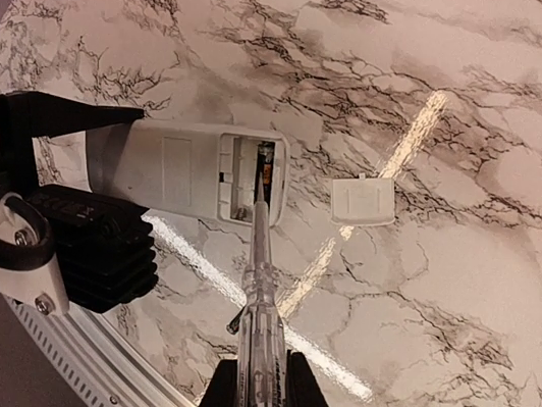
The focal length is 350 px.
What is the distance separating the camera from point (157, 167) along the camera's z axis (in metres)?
0.190

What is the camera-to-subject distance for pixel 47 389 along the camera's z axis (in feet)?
1.150

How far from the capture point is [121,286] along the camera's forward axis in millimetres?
97

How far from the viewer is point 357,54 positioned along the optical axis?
26.4cm

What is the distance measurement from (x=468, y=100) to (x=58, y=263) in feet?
0.933

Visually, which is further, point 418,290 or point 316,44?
point 316,44

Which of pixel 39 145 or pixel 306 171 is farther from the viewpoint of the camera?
pixel 39 145

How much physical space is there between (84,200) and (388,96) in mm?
233

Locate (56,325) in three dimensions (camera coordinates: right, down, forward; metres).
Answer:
(-0.249, 0.146, 0.341)

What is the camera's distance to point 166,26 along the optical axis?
0.311m

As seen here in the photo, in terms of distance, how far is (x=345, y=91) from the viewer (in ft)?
0.873

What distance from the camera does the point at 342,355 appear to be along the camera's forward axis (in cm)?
26.3

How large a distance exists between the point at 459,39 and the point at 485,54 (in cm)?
2.5

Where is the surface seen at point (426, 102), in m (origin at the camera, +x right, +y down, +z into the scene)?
(0.123, -0.078, 0.250)

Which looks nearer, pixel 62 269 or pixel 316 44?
pixel 62 269

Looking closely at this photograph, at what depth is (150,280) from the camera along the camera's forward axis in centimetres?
10.8

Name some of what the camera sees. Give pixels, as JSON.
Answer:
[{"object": "long clear rod", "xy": [263, 289]}]

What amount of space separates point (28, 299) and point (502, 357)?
0.319 m
